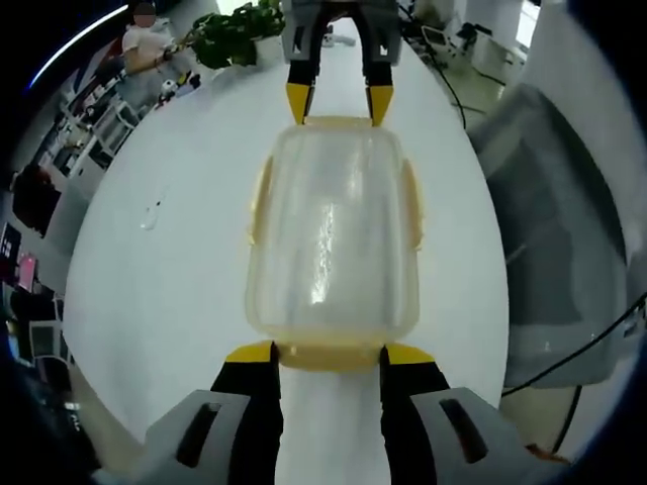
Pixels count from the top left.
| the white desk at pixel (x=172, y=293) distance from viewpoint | 25.1 centimeters |
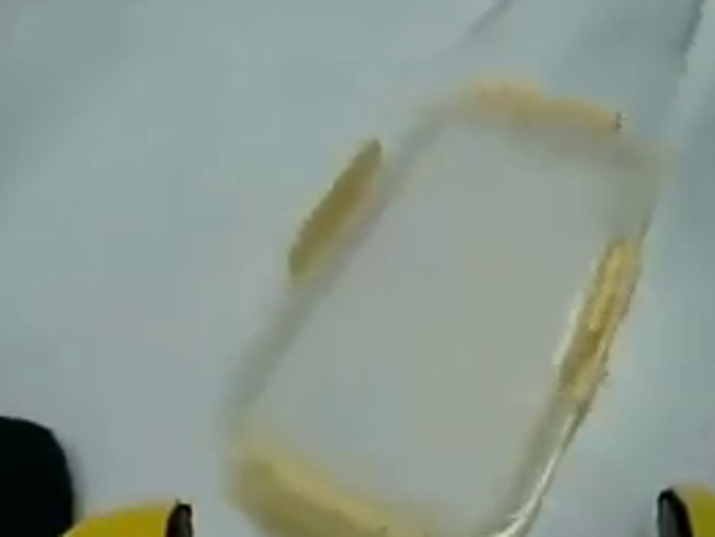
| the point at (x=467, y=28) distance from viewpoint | 29.8 centimeters |
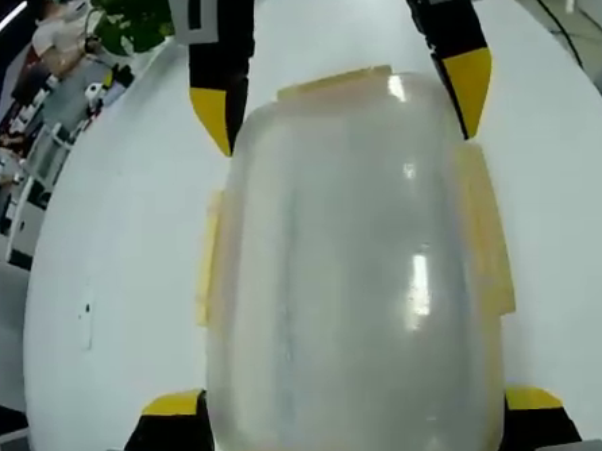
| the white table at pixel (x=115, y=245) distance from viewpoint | 30.0 centimeters |
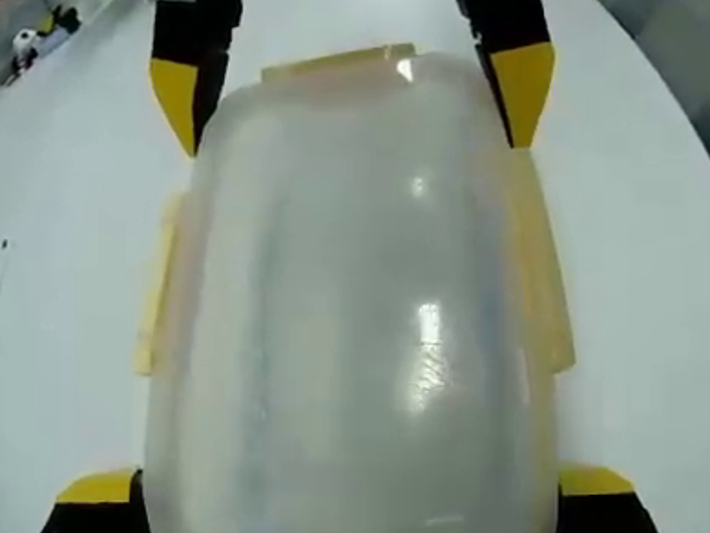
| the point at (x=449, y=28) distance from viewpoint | 24.6 centimeters |
